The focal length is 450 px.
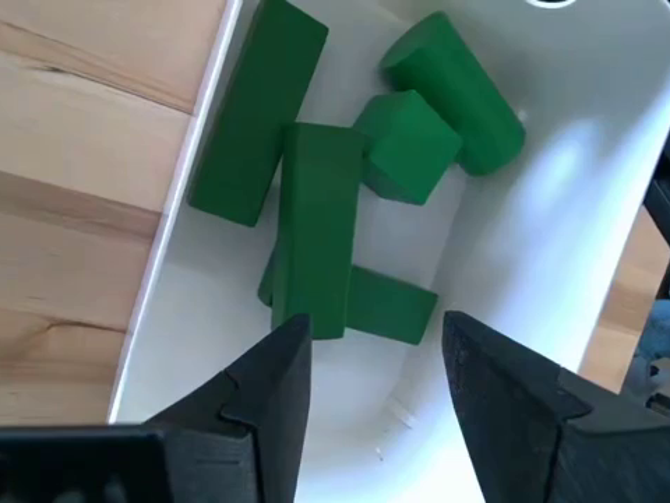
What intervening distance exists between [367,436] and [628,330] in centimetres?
21.1

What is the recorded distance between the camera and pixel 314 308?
159 millimetres

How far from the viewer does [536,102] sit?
18.8 centimetres

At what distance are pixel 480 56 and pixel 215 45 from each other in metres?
0.10

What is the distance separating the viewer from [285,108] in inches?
6.15

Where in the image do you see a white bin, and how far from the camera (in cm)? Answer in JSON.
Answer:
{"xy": [582, 210], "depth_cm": 16.6}

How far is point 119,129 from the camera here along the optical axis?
15.4 cm

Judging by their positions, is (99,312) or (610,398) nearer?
(610,398)

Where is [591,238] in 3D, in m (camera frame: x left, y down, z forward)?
(-0.092, -0.005, 0.161)

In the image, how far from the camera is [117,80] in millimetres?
151

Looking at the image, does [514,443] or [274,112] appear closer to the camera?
[514,443]

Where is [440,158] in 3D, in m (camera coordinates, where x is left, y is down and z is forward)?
(-0.040, -0.035, 0.172)

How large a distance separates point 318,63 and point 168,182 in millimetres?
73

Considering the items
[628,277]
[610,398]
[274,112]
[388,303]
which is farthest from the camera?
[628,277]

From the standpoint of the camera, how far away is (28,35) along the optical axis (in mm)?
138

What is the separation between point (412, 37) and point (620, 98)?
3.11 inches

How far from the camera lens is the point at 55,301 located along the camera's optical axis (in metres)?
0.16

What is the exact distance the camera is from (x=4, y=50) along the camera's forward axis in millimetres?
137
